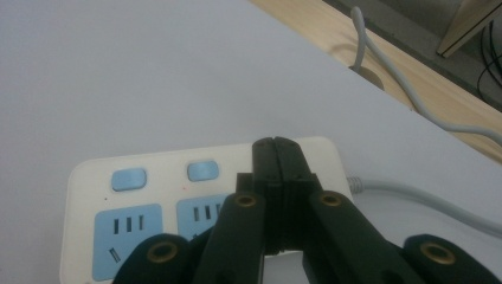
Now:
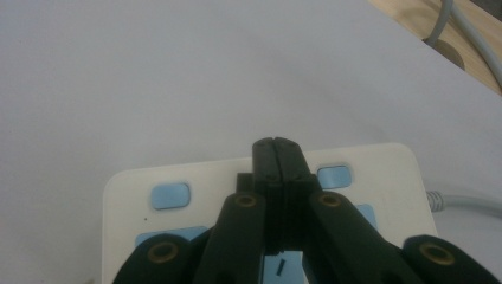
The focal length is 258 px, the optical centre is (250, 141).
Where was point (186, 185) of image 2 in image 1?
[143, 170]
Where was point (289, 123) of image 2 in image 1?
[238, 128]
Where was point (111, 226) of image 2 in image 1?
[74, 206]
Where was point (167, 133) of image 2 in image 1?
[130, 136]
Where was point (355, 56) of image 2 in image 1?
[293, 76]
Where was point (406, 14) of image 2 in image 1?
[336, 48]
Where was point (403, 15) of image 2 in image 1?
[334, 49]
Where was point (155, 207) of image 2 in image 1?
[115, 189]
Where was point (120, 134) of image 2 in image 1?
[87, 137]
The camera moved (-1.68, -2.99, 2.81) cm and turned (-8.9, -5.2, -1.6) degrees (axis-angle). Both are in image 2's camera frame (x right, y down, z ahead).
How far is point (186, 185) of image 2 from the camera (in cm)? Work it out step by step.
Same point in image 1: (143, 170)
Lens distortion: small
Corrected for the turn = (143, 170) rotated by (8.9, 5.2, 1.6) degrees = (170, 127)
Parallax in y = 127 − 185 = -58 px
Pixels from centre = 127 − 141 = -14 px
Depth = (focal length × move down − pixels from centre × move ahead) / parallax = (258 × (-2.99) − (-14) × 2.81) / (-58) = (-771.42 − (-39.34)) / (-58) = -732.08 / (-58) = 12.6 cm
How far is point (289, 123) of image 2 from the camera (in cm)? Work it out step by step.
Same point in image 1: (238, 128)
Lens distortion: small
Corrected for the turn = (238, 128) rotated by (8.9, 5.2, 1.6) degrees = (262, 87)
Parallax in y = 87 − 123 = -36 px
Pixels from centre = 87 − 141 = -54 px
Depth = (focal length × move down − pixels from centre × move ahead) / parallax = (258 × (-2.99) − (-54) × 2.81) / (-36) = (-771.42 − (-151.74)) / (-36) = -619.68 / (-36) = 17.2 cm
